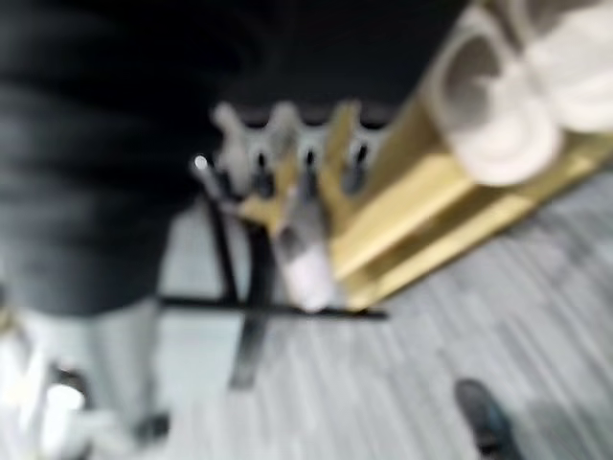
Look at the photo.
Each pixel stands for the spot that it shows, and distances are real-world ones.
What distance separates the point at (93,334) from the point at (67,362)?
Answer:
2.3 centimetres
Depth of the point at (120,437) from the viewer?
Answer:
20.5 centimetres
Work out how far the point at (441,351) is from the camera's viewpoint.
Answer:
68.2 centimetres
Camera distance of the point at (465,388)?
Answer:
62.8 centimetres
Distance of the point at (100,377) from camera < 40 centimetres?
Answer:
yes
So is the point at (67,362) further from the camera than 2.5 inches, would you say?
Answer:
yes
